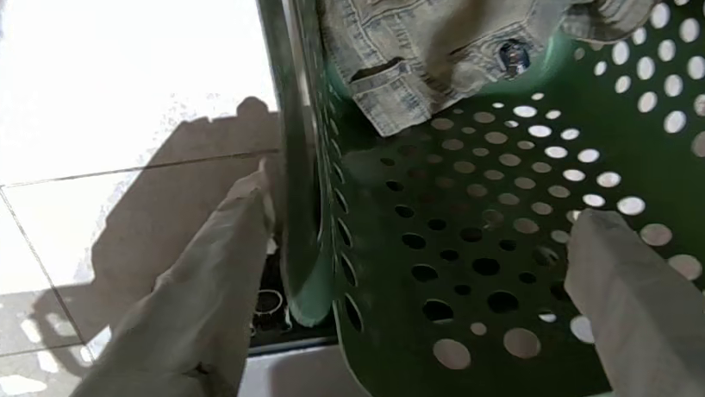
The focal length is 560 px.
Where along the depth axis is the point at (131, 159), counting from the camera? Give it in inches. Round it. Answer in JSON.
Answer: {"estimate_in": 22}
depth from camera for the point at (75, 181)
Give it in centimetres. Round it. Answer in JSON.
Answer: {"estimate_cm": 55}
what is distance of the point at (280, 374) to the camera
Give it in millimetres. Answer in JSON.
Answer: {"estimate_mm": 334}
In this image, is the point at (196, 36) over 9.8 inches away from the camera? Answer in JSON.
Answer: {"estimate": true}
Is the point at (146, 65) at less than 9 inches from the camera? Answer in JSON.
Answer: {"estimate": false}
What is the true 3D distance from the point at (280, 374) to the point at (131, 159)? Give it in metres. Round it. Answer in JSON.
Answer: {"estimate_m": 0.31}
